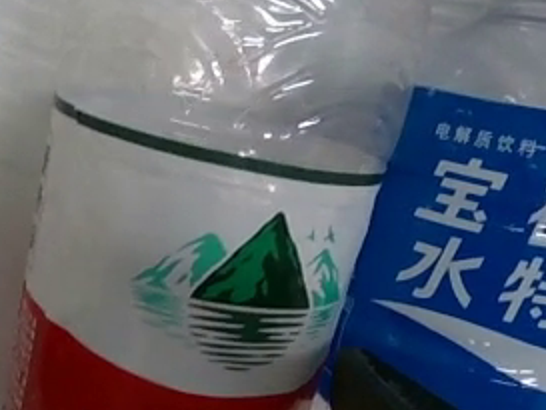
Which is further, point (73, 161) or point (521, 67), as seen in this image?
point (521, 67)

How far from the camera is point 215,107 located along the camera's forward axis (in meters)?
0.124

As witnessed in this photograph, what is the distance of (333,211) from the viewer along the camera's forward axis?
13.2 centimetres

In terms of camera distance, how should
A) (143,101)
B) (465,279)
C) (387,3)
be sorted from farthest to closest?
(387,3)
(465,279)
(143,101)

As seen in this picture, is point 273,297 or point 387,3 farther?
point 387,3

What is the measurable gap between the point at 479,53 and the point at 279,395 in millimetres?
73

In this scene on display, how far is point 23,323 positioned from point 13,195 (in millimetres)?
40

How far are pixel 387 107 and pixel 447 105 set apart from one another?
1.4 cm

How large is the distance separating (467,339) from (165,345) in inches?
2.27

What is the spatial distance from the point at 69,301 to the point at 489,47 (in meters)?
0.090

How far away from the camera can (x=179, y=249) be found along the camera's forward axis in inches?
4.89

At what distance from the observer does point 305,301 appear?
0.441 ft

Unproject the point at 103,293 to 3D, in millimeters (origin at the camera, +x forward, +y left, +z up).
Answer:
(127, 28, -15)

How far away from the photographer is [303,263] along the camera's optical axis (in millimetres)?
131

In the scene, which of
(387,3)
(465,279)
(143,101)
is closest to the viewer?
(143,101)

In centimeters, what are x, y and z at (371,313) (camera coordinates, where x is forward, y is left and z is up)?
(15.7, -1.9, -2.1)

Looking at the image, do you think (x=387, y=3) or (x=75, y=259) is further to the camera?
(x=387, y=3)

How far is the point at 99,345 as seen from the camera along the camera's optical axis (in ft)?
0.423

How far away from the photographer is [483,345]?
5.88 inches

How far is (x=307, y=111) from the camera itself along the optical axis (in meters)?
0.129

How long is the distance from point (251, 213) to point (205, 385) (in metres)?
0.031

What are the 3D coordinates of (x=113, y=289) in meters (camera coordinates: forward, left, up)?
(0.127, 0.026, -0.014)

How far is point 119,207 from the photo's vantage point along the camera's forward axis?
4.91 inches
